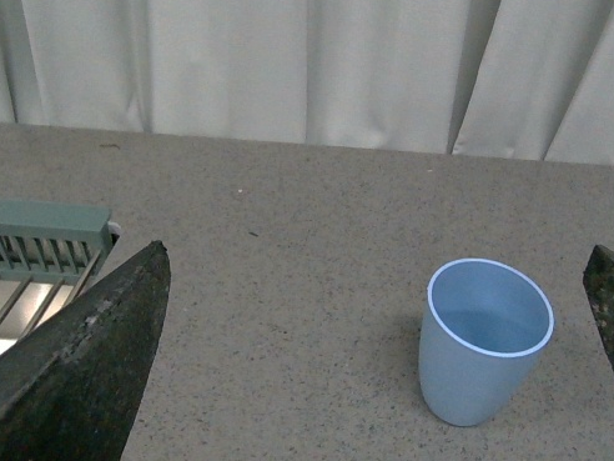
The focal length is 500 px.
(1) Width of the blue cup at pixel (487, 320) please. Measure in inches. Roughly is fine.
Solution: 3 in
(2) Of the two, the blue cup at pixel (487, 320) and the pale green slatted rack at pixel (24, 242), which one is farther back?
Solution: the pale green slatted rack
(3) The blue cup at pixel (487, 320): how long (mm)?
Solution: 114 mm
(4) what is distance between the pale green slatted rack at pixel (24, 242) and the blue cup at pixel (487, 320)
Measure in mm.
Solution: 431 mm
